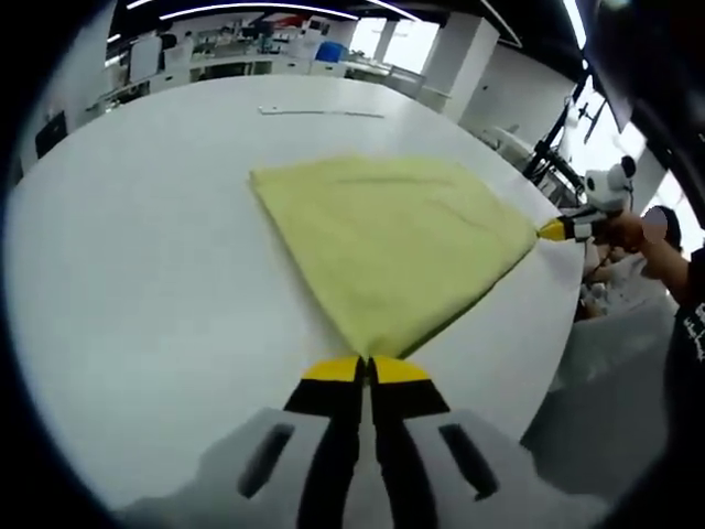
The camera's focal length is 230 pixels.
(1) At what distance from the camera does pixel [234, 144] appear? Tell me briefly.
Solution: Depth: 25.7 centimeters.
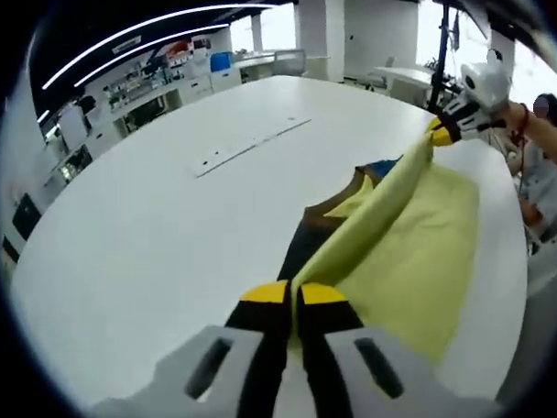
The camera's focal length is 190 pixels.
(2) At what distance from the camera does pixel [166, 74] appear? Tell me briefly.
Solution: Depth: 372.5 centimeters.
